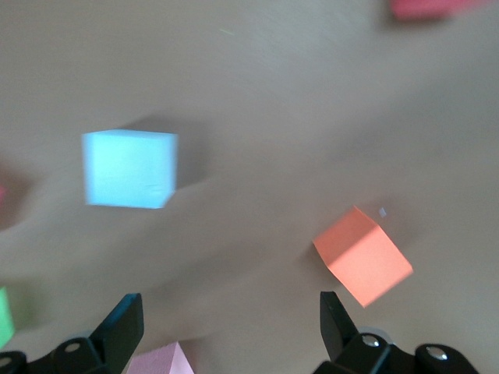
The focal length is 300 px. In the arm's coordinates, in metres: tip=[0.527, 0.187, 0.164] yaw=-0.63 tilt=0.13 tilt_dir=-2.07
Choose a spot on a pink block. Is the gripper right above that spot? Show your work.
Pink block: pixel (165, 360)
Spot straight below the gripper: (237, 207)
Gap right in the picture ~ -0.087 m
Gap up in the picture ~ -0.180 m
Picture right, in the arm's axes = (cos(yaw), sin(yaw)) = (cos(-0.63), sin(-0.63)) = (0.808, -0.589)
Picture up, in the arm's axes = (-sin(yaw), cos(yaw)) = (0.589, 0.808)
Move = gap right * picture right + gap up * picture up = -0.087 * (0.808, -0.589) + (-0.180) * (0.589, 0.808) = (-0.176, -0.094) m
New position = tip + move = (0.527, 0.187) + (-0.176, -0.094) = (0.351, 0.093) m
Distance to move = sqrt((-0.176)**2 + (-0.094)**2) = 0.200 m
Lined up (within 0.02 m)? 0.200 >= 0.02, so no
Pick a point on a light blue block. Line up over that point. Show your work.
Light blue block: pixel (130, 164)
Spot straight below the gripper: (237, 207)
Gap right in the picture ~ -0.087 m
Gap up in the picture ~ 0.058 m
Picture right, in the arm's axes = (cos(yaw), sin(yaw)) = (cos(-0.63), sin(-0.63)) = (0.808, -0.589)
Picture up, in the arm's axes = (-sin(yaw), cos(yaw)) = (0.589, 0.808)
Move = gap right * picture right + gap up * picture up = -0.087 * (0.808, -0.589) + 0.058 * (0.589, 0.808) = (-0.036, 0.098) m
New position = tip + move = (0.527, 0.187) + (-0.036, 0.098) = (0.491, 0.285) m
Distance to move = sqrt((-0.036)**2 + 0.098**2) = 0.104 m
Lined up before moving (within 0.02 m)? 0.104 >= 0.02, so no
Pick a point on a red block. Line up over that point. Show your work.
Red block: pixel (355, 249)
Spot straight below the gripper: (237, 207)
Gap right in the picture ~ 0.111 m
Gap up in the picture ~ -0.027 m
Picture right, in the arm's axes = (cos(yaw), sin(yaw)) = (cos(-0.63), sin(-0.63)) = (0.808, -0.589)
Picture up, in the arm's axes = (-sin(yaw), cos(yaw)) = (0.589, 0.808)
Move = gap right * picture right + gap up * picture up = 0.111 * (0.808, -0.589) + (-0.027) * (0.589, 0.808) = (0.074, -0.087) m
New position = tip + move = (0.527, 0.187) + (0.074, -0.087) = (0.601, 0.100) m
Distance to move = sqrt(0.074**2 + (-0.087)**2) = 0.114 m
Lined up before moving (within 0.02 m)? 0.114 >= 0.02, so no
